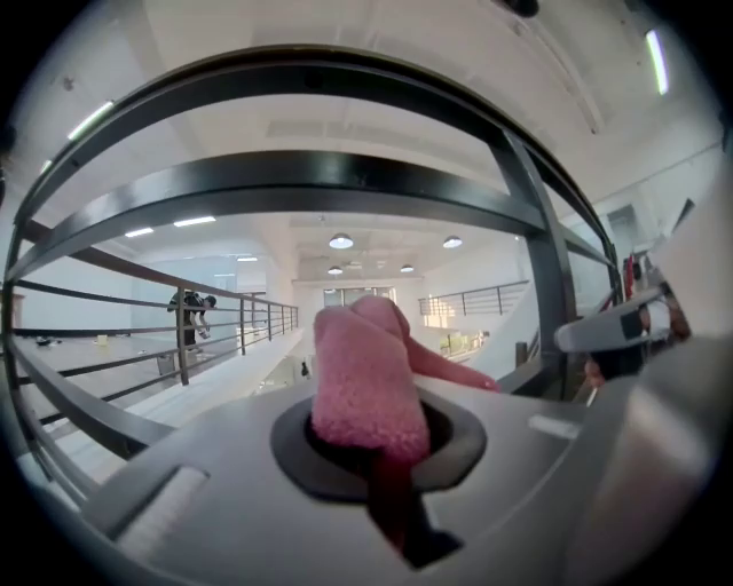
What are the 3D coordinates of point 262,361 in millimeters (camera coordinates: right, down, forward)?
(-1538, 1105, 2177)

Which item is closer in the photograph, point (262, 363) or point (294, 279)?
point (262, 363)

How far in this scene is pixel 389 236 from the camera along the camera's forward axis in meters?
5.894

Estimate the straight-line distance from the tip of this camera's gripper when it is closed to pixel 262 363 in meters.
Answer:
2.779

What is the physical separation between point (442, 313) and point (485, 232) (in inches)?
129.27

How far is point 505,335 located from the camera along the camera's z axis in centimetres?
206.2

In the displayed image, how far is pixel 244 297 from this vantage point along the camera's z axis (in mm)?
2117

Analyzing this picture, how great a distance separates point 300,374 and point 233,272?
15.527 feet

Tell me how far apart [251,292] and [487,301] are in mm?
6531

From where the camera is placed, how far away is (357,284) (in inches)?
292.85

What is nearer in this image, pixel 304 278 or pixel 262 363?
pixel 262 363

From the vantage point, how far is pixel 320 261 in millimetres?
7134

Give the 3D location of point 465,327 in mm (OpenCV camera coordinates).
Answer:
(3216, 1396, 5170)

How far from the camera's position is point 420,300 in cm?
756.3

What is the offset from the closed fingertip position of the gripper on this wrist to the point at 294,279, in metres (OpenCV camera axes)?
(-2.927, -0.292, 6.458)

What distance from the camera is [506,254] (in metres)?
3.989

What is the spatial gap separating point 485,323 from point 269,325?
563.2 cm

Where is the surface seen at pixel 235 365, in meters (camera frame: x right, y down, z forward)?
(-1.514, 0.915, 1.580)

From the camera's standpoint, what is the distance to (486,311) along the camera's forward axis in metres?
4.494

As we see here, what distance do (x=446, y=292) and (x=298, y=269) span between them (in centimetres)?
597.6

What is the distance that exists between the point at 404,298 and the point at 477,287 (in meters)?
3.260

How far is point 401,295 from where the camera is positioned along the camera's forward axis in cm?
762.0
